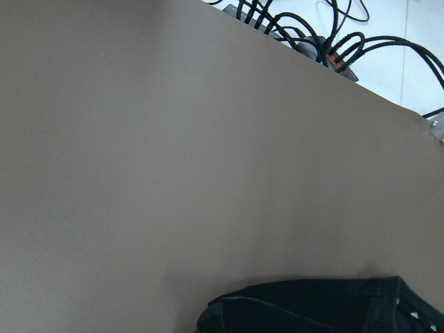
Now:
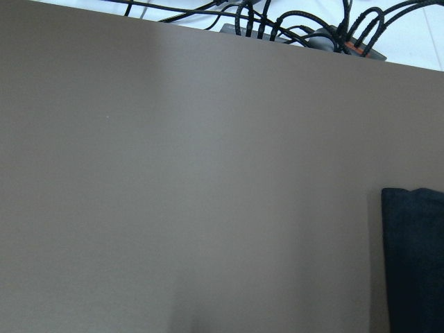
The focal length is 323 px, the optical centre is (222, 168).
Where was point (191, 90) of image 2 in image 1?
[184, 55]
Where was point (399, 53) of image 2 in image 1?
[370, 78]
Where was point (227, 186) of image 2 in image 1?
[193, 146]
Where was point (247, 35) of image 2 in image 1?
[246, 21]
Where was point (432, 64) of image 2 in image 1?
[395, 96]
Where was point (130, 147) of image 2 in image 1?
[117, 89]
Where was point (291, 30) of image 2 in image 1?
[285, 29]
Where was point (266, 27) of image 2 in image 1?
[265, 19]
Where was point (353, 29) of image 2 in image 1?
[338, 46]
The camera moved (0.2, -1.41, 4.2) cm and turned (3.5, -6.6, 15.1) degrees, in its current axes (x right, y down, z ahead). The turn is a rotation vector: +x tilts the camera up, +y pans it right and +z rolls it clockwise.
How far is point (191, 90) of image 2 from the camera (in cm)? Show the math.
Same point in image 1: (184, 55)
Lens distortion: small
Without the rotation = (184, 55) rotated by (-3.5, 6.6, -15.1) degrees = (197, 86)
Parallax in x = 197 - 191 = 6 px, too small to triangulate
Depth ≈ 31.1 cm
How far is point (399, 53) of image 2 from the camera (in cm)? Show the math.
Same point in image 1: (370, 78)
Lens distortion: small
Without the rotation = (370, 78) rotated by (-3.5, 6.6, -15.1) degrees = (386, 53)
Parallax in x = 386 - 399 = -13 px
Pixels from centre = 386 - 222 = 164 px
Depth = (focal length * move right - pixels from centre * move ahead) / parallax = (323 * 0.2 - 164 * 4.2) / (-13) = (64.6 - 688.8) / (-13) = -624.2 / (-13) = 48.0 cm
